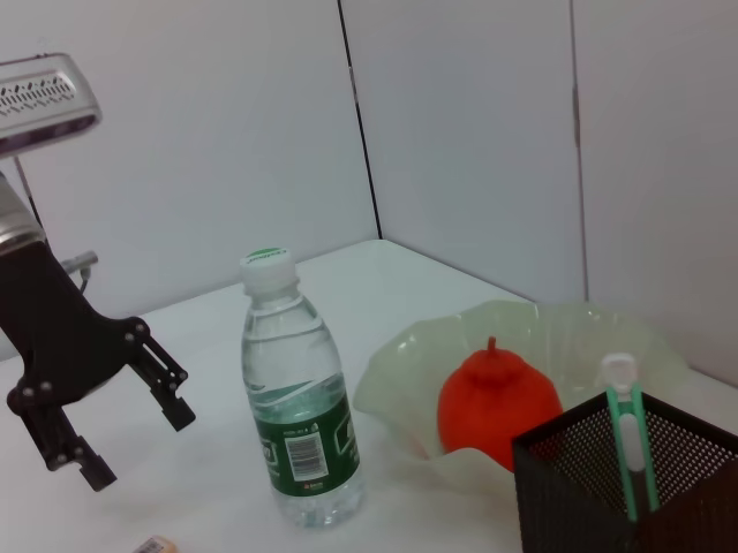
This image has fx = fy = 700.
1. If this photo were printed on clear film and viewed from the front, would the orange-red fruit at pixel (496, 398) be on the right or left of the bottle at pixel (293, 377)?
right
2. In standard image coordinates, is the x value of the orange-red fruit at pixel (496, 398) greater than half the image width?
yes
